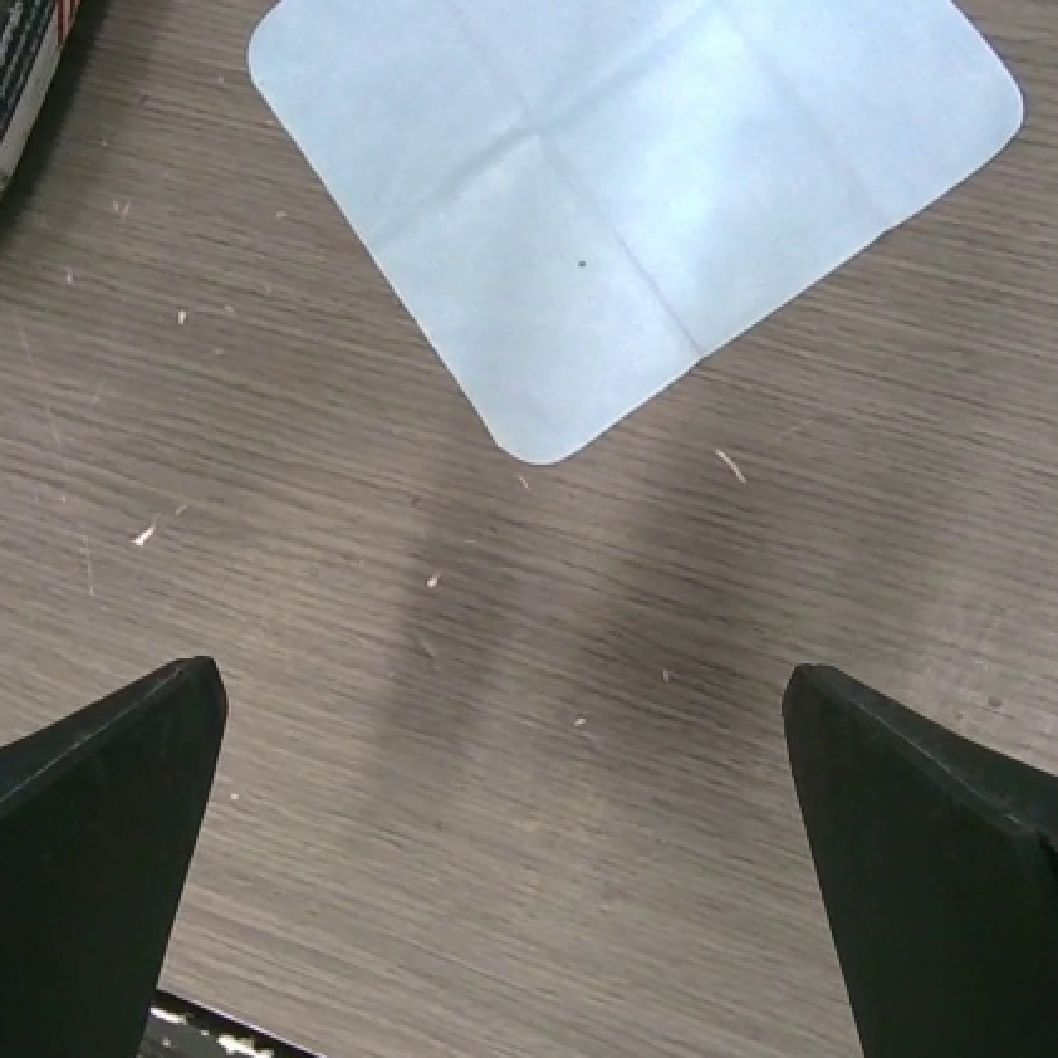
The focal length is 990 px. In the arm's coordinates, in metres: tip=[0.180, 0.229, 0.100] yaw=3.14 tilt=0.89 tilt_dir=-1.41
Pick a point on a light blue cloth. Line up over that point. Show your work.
Light blue cloth: pixel (591, 157)
Spot straight below the gripper: (582, 644)
Error right in the picture ~ 0.004 m
Error up in the picture ~ 0.115 m
Picture right, in the arm's axes = (cos(yaw), sin(yaw)) = (cos(3.14), sin(3.14)) = (-1.000, 0.002)
Picture up, in the arm's axes = (-sin(yaw), cos(yaw)) = (-0.002, -1.000)
Move = error right * picture right + error up * picture up = 0.004 * (-1.000, 0.002) + 0.115 * (-0.002, -1.000) = (-0.004, -0.115) m
Goal = tip + move = (0.180, 0.229) + (-0.004, -0.115) = (0.176, 0.114) m
Length of the move = sqrt((-0.004)**2 + (-0.115)**2) = 0.115 m
Lined up before the move (within 0.02 m)? 0.115 >= 0.02, so no
